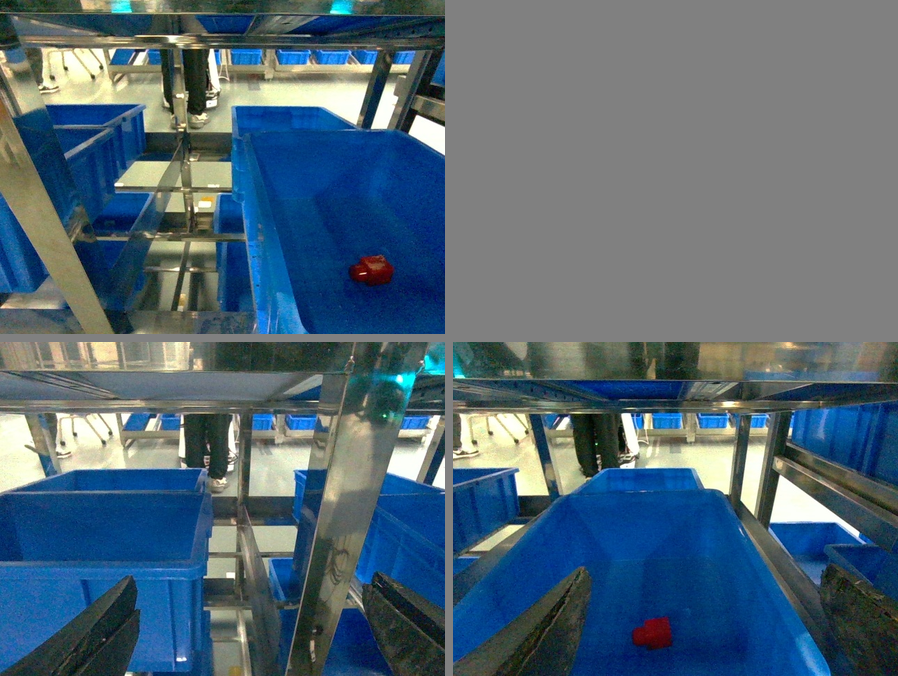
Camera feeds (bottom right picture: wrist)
Which direction, left or right, aligns the end effector with the red block @ <652, 633>?
Left!
Test item: indicate whether the blue box @ <759, 571> is located left or right of the gripper.
Should be right.
How far ahead of the fingertips, in the direction they point, is the red block @ <652, 633>?
Around 19.2 cm forward.
After going 30 cm forward, am I still short of the blue box @ <759, 571>? (Y/N)
N
